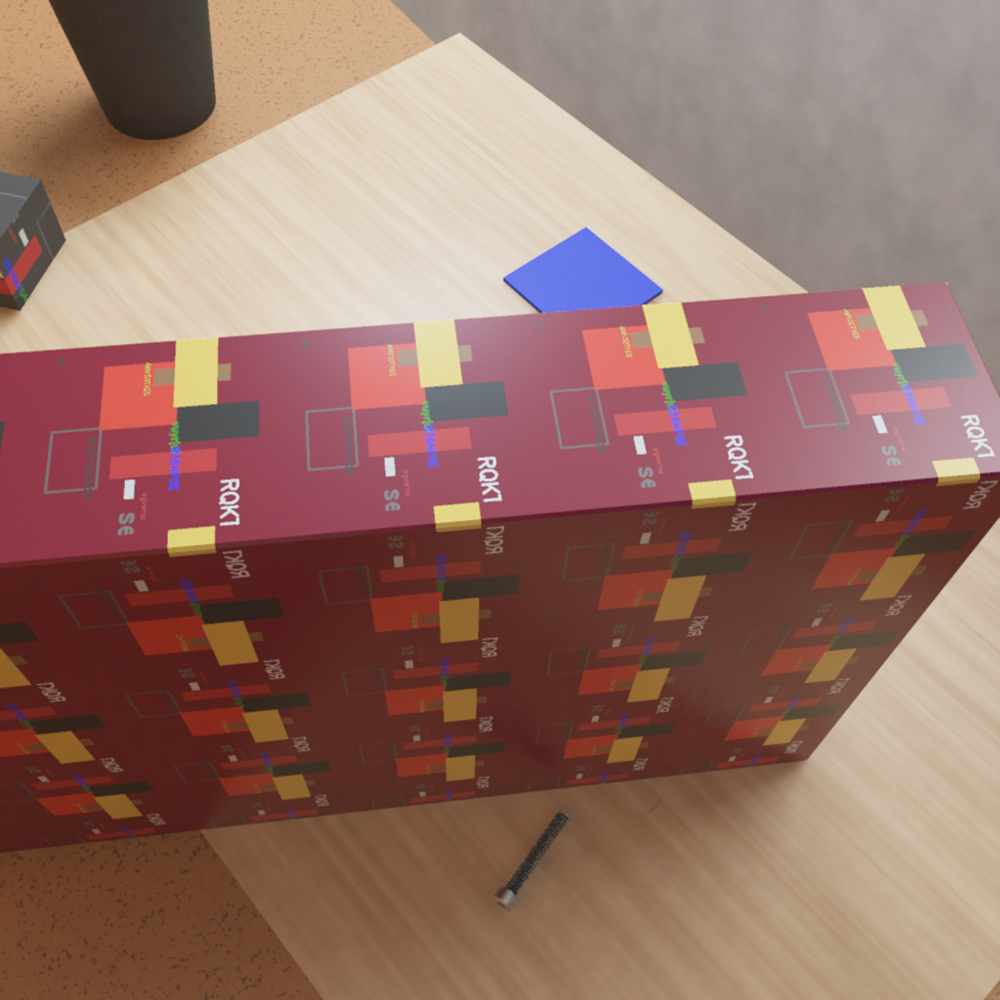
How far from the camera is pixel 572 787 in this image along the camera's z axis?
1.266ft

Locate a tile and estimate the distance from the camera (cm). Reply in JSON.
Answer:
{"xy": [581, 277], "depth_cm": 51.3}

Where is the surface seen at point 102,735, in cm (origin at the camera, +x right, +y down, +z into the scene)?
(-10.7, 6.3, 29.4)

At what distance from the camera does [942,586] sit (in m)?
0.280

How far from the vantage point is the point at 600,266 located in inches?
20.38

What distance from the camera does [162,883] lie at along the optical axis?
1.199ft

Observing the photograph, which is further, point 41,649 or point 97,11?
point 97,11

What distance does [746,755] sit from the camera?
0.379 meters

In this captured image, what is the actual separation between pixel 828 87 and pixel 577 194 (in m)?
0.334

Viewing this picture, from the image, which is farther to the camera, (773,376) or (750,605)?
(750,605)

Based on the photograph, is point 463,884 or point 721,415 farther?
point 463,884

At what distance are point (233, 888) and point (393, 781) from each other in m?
0.067

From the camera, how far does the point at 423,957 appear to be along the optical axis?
35.5 centimetres

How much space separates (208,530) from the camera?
0.222m

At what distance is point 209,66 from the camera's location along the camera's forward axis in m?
0.552

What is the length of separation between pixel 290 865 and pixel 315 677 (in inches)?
4.77

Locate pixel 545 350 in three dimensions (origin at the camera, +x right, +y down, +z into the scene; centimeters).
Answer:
(1.0, -3.4, 25.0)

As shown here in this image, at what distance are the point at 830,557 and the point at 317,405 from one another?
124mm
